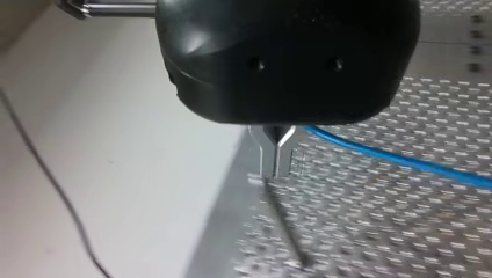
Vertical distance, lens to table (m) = 0.343
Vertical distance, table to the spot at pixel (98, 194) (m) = 0.000
